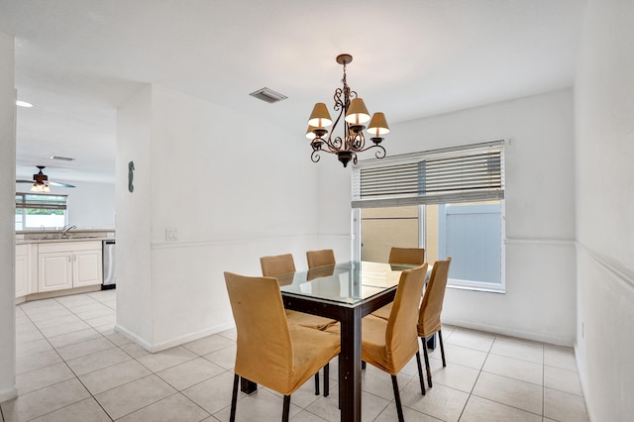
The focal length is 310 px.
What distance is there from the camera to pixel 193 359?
109 inches

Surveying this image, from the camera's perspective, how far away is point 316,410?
1994 millimetres

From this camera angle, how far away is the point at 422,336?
7.52 ft

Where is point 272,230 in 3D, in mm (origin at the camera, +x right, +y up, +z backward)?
(-598, -262, -4199)

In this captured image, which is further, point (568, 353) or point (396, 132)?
point (396, 132)

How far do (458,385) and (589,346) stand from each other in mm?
877

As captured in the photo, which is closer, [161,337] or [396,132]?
[161,337]

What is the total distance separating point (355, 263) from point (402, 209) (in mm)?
1340

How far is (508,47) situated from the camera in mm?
2320

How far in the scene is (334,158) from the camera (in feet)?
15.6

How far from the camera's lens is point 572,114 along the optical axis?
9.98 ft

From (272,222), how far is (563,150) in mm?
3339

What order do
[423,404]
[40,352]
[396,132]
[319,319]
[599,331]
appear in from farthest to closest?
[396,132] > [40,352] > [319,319] > [423,404] > [599,331]

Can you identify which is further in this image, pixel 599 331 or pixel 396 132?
pixel 396 132

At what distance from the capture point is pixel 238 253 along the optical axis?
147 inches

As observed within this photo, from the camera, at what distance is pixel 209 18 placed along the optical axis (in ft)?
6.52

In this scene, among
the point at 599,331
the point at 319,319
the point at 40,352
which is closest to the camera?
the point at 599,331

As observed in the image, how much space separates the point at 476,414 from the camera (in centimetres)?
195

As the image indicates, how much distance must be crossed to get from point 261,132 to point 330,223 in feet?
5.63

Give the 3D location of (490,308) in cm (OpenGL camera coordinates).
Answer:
(192, -108, -342)

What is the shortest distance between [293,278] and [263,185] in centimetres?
188

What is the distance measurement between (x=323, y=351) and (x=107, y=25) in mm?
2506

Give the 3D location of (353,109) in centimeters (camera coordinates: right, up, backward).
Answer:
(24, 68, -208)
